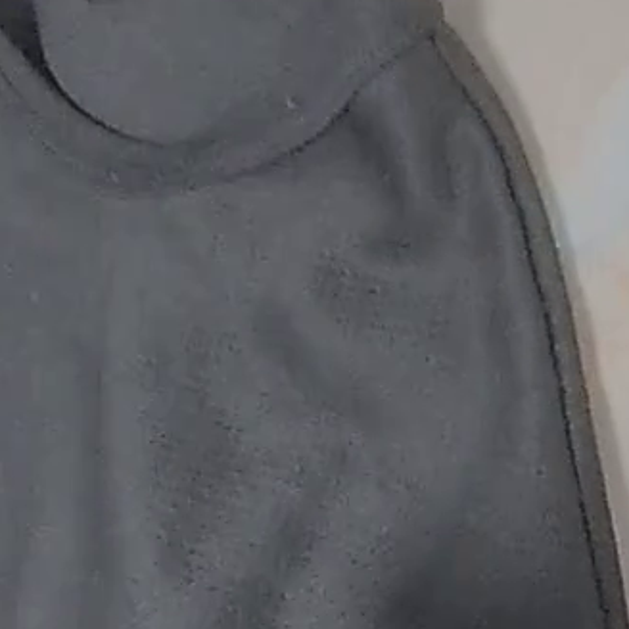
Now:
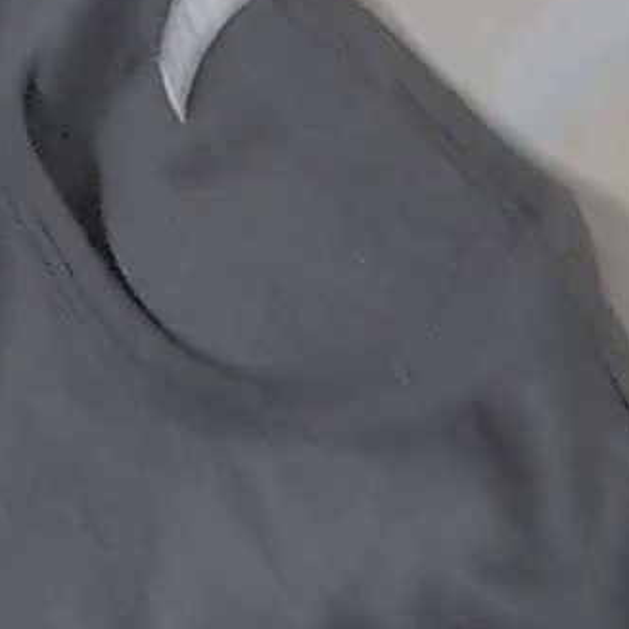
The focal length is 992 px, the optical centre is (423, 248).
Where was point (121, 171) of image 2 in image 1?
[52, 4]
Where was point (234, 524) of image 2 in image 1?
[171, 259]
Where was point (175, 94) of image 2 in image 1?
out of view
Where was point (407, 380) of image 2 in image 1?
[298, 112]
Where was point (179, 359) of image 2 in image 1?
[114, 140]
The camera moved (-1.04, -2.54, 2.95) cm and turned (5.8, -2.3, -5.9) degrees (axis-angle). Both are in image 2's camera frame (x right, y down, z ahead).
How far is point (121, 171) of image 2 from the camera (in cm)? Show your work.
Match in image 1: (52, 4)
Lens distortion: too large to triangulate
Estimated depth ~ 18.6 cm
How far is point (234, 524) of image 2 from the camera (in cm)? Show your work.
Match in image 1: (171, 259)
Lens distortion: too large to triangulate
Estimated depth ~ 14.2 cm
